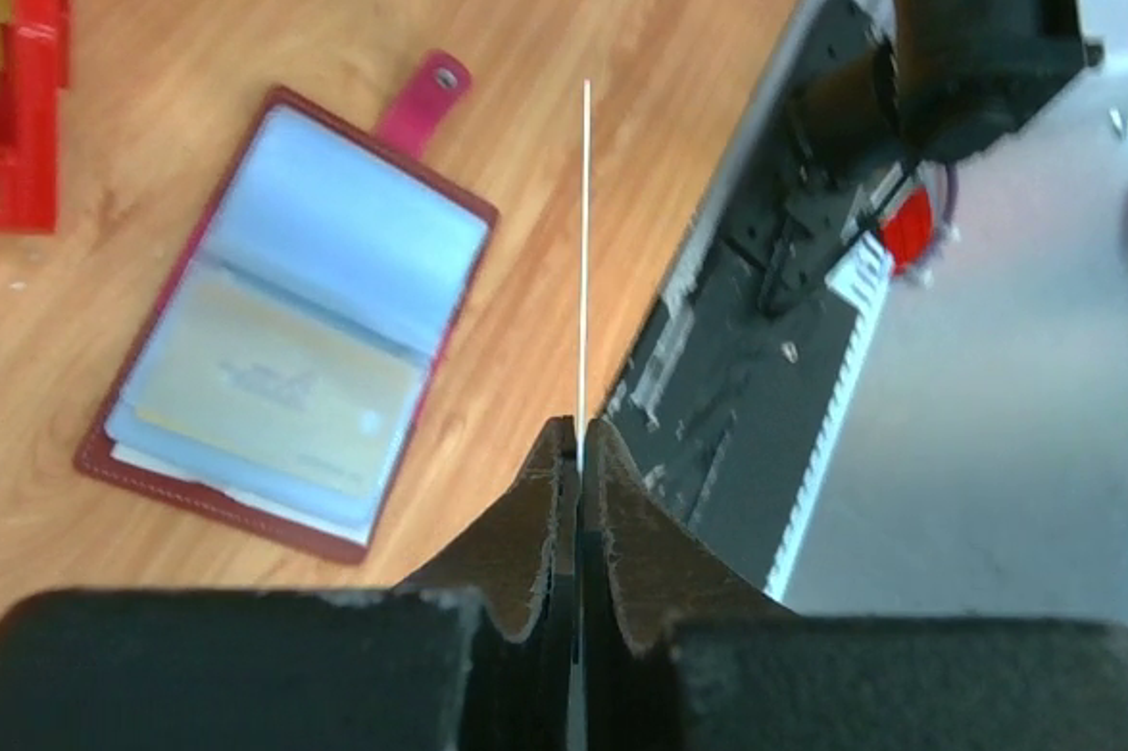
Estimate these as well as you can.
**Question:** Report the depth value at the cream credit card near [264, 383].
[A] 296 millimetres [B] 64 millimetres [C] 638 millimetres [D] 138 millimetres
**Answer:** A

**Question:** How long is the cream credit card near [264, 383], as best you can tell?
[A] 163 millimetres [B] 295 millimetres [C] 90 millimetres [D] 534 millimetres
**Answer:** C

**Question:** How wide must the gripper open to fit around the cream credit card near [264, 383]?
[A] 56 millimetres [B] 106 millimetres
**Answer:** A

